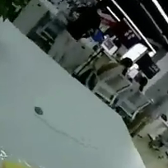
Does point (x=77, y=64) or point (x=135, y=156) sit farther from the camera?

Seen from the camera, of point (x=77, y=64) and point (x=135, y=156) the further one is point (x=77, y=64).

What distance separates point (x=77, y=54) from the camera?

From the lens, point (x=77, y=54) is about 3.28 metres away.

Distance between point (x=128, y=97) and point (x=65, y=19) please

The distance from point (x=128, y=97) to point (x=65, y=19) is 1.94 metres.

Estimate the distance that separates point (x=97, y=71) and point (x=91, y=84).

The estimated distance from point (x=91, y=84) to point (x=97, y=71) is 0.28 metres.

